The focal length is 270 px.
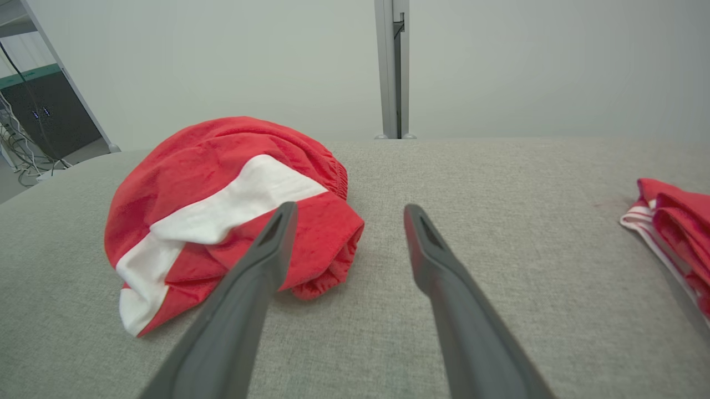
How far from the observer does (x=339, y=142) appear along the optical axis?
400mm

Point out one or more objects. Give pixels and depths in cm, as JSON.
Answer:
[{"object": "garment", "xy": [222, 194], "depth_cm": 17.2}]

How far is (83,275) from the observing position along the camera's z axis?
0.727 ft

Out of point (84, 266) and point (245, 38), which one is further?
point (245, 38)

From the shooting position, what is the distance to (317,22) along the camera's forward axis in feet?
1.884

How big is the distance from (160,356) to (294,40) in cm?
63.0

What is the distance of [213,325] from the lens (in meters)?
0.060

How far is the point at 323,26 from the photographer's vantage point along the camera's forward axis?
1.893ft

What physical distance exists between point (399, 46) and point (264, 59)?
31.7 centimetres

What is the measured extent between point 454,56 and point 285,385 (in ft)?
2.025

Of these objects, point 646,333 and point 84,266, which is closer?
point 646,333

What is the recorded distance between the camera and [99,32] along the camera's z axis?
688 millimetres

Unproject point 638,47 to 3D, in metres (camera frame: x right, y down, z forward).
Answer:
(0.531, -0.275, 0.471)

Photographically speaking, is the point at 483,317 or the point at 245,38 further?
the point at 245,38

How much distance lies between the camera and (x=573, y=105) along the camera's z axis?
1.811 ft

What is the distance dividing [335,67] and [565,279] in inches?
23.56

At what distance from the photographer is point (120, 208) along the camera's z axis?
17.1 cm

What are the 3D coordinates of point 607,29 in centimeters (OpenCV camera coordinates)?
(46.6, -30.3, 46.9)
